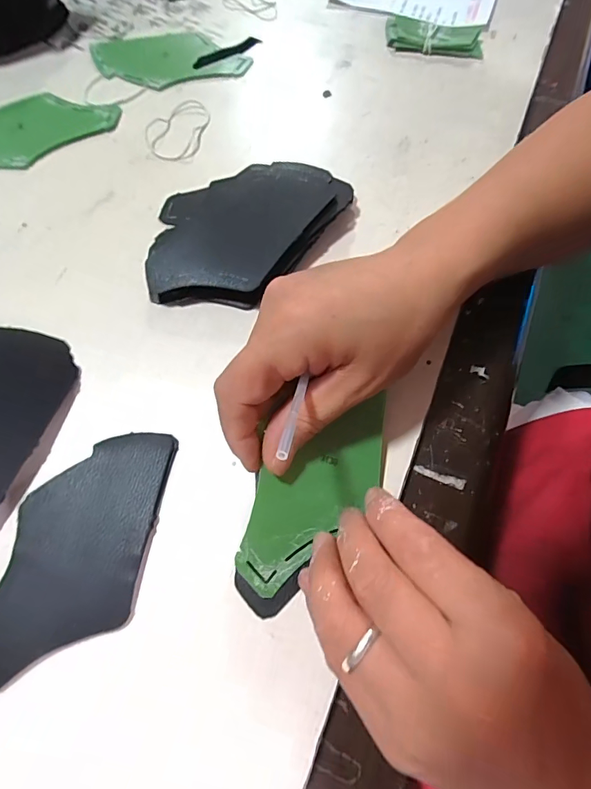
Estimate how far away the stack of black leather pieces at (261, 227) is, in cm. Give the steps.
Endpoints: (165, 203), (352, 203)
Physical size ≈ 12.3 cm
Size in pixels = 352 - 165 = 187 px
Focal length ≈ 440 px
Depth = focal length · physical size / size in pixels = 440 · 12.3 / 187 = 28.9 cm
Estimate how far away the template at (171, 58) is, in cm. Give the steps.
Endpoints: (99, 72), (250, 56)
Physical size ≈ 13.0 cm
Size in pixels = √((250 - 99)² + (72 - 56)²) = 152 px
Depth = focal length · physical size / size in pixels = 440 · 13.0 / 152 = 37.6 cm
